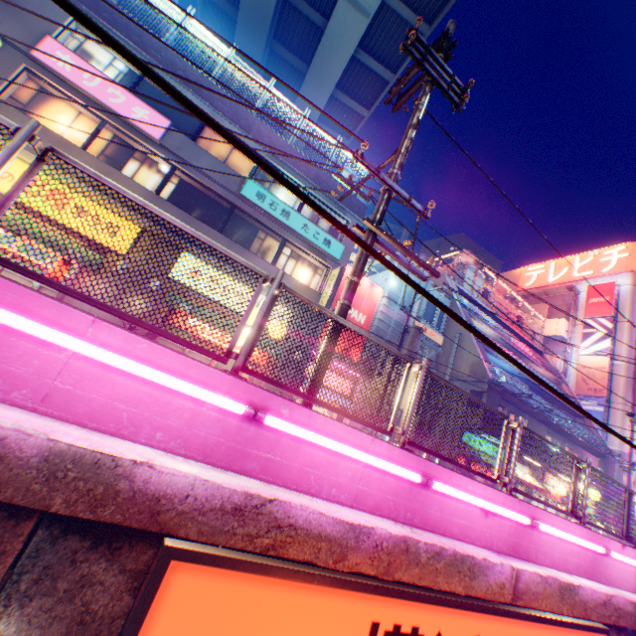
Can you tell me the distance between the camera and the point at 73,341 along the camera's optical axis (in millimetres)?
2281

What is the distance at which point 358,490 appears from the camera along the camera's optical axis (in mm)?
3518

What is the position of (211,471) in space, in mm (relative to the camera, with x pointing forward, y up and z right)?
(2535, -1224, -852)

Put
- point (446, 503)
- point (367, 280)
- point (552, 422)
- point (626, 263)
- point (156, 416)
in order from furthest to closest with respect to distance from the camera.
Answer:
1. point (626, 263)
2. point (552, 422)
3. point (367, 280)
4. point (446, 503)
5. point (156, 416)

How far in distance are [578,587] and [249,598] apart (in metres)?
4.89

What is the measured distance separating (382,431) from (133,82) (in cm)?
1689

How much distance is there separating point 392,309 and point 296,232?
798cm

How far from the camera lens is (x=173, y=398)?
274 centimetres

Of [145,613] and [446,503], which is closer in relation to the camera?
[145,613]

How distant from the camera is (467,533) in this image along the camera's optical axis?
425 centimetres

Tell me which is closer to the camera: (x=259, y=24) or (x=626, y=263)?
(x=259, y=24)

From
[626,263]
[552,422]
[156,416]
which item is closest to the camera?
[156,416]

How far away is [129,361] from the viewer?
2.44 metres

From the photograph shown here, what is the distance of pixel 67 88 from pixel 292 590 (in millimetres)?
16551

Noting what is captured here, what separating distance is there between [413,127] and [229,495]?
22.0 feet

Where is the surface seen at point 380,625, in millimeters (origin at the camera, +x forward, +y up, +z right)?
(2936, -2839, 573)

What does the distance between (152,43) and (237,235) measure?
8.32 metres

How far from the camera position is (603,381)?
105 ft

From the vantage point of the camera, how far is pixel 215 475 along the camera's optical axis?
2469mm

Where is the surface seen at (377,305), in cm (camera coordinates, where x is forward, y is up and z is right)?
(1950, 76, 363)

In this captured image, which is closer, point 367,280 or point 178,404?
point 178,404

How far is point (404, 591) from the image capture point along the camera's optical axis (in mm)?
3107

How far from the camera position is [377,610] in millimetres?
2938
